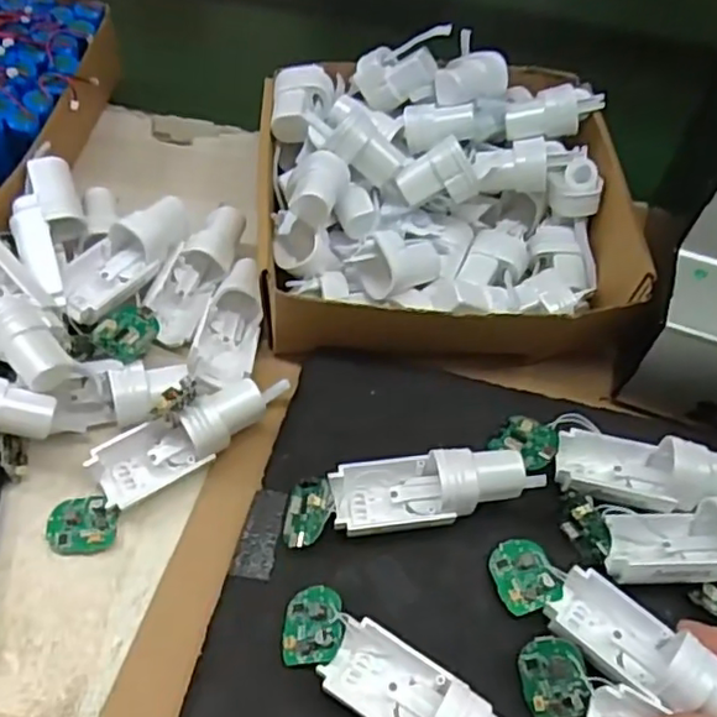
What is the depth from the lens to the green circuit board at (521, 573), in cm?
35.2
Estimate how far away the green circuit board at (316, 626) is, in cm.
33.4
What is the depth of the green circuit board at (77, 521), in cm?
37.1
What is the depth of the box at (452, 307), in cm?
44.3
